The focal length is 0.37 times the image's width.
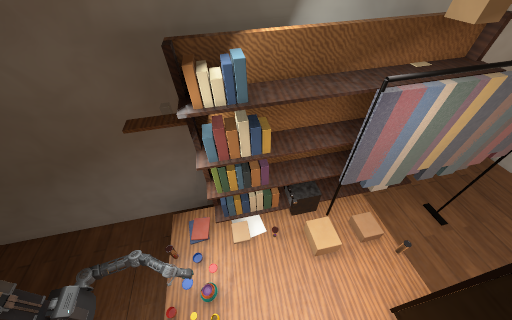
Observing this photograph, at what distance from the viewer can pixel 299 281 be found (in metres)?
1.86

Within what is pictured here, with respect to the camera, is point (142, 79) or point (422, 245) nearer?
point (142, 79)

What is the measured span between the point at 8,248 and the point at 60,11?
358.0 centimetres

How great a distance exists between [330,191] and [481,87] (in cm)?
150.0

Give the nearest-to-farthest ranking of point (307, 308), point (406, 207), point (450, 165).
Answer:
point (307, 308), point (450, 165), point (406, 207)

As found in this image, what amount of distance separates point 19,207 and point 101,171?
1226 millimetres

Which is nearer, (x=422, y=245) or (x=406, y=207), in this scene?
(x=422, y=245)

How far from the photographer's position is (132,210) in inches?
119.59

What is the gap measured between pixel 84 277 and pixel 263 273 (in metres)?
1.41

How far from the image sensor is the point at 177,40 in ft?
3.94

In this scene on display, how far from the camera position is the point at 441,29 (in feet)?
4.90

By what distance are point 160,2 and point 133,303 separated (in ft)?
10.23

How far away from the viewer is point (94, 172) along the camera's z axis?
2.40 metres

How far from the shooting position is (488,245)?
2770 millimetres

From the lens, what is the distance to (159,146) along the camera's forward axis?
2.33 metres

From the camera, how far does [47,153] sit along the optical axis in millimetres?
2103

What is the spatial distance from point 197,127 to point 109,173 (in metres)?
1.59

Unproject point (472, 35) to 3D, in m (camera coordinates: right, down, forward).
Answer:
(1.694, -0.974, 1.581)

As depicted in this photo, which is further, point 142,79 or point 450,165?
point 450,165

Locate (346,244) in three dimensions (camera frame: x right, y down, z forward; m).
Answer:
(0.932, 0.871, 2.081)

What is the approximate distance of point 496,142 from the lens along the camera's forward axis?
1.90 meters

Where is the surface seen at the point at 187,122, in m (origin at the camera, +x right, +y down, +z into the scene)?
(-0.504, -0.276, 1.487)

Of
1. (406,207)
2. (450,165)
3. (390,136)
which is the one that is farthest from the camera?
(406,207)
